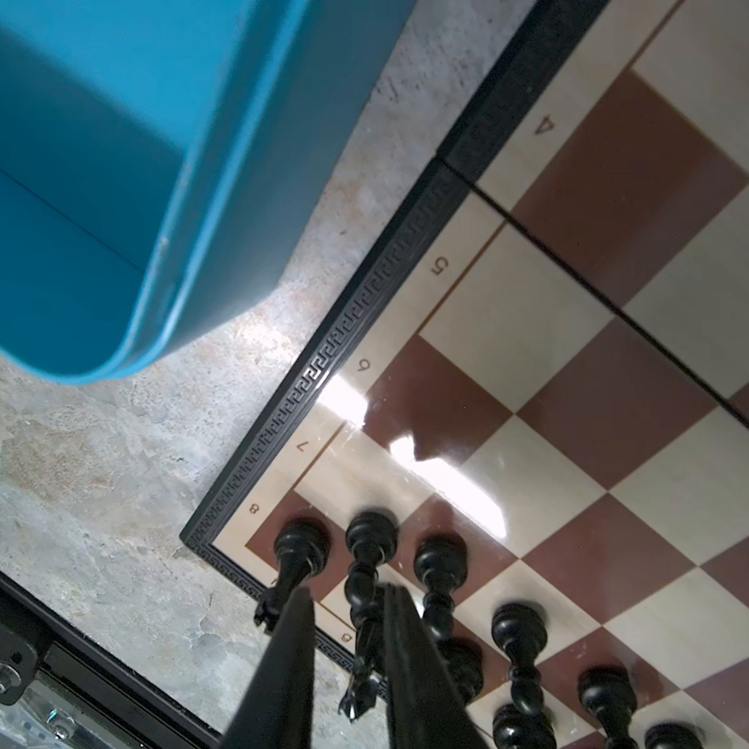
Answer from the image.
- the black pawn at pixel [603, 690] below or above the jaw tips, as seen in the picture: below
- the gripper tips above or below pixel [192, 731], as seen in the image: above
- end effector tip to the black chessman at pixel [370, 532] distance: 3 centimetres
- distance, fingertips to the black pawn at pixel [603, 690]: 9 centimetres
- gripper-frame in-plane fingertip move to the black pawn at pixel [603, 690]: 8 centimetres to the right / 5 centimetres down
